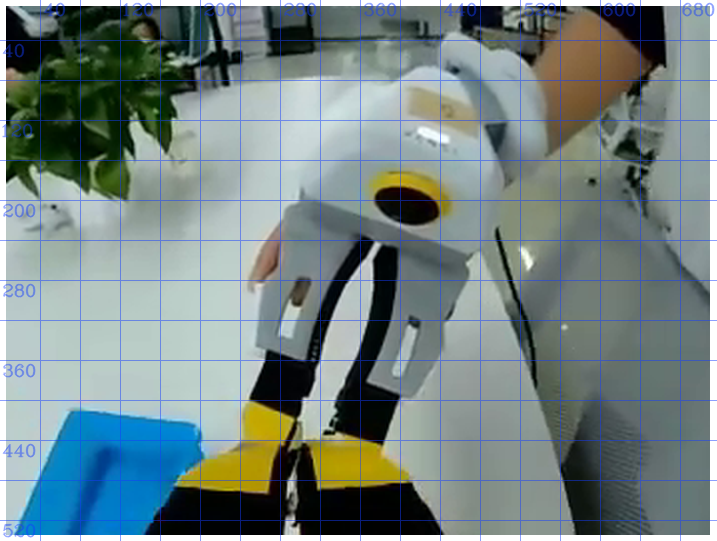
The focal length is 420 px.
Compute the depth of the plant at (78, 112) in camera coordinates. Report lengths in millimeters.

464 millimetres.

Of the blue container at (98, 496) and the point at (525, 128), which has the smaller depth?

The point at (525, 128) is in front.

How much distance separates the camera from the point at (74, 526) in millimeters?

Close to 232 millimetres.

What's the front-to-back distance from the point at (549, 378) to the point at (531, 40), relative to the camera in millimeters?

3941 millimetres.

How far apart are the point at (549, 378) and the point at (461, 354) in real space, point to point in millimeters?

Best guess: 100 millimetres.

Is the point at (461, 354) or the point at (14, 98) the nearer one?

the point at (461, 354)

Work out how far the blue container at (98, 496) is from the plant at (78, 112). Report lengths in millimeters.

Straight line: 497 millimetres.

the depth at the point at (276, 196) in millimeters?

Looks like 703 millimetres.

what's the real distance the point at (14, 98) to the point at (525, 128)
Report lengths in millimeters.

About 775 millimetres, straight-line.

